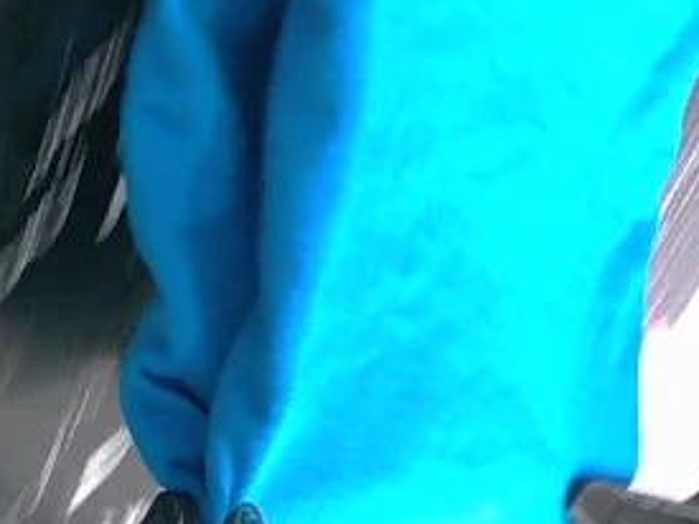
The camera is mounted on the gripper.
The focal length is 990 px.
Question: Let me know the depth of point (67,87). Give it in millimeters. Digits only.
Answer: 146

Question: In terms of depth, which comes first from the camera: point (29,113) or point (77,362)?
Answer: point (29,113)

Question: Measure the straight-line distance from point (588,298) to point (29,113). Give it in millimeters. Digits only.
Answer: 184

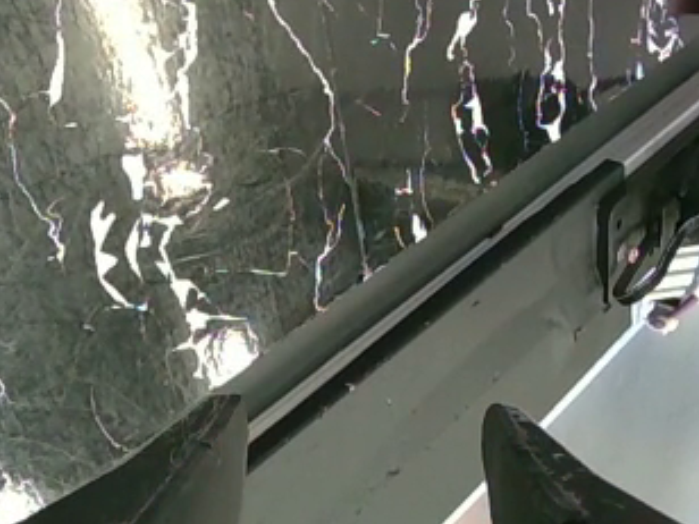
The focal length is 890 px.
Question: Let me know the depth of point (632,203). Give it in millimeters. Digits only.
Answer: 501

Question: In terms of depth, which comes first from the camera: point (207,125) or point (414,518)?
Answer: point (207,125)

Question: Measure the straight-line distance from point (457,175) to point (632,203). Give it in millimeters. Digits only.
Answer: 160

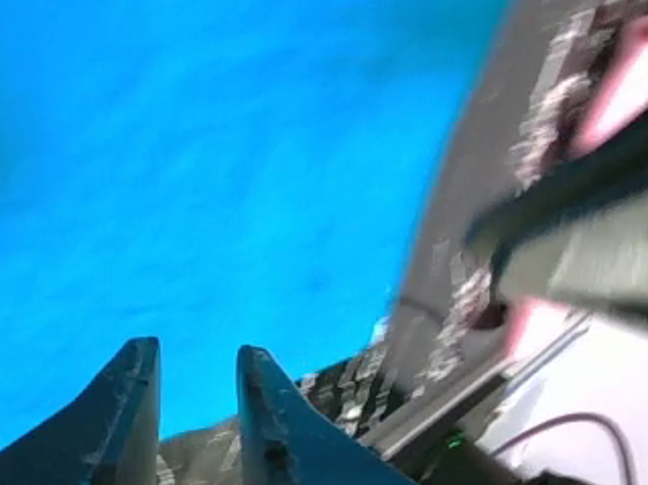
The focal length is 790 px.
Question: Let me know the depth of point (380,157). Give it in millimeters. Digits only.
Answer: 260

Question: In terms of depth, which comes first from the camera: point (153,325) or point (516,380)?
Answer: point (153,325)

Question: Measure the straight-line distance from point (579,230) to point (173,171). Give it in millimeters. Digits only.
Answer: 97

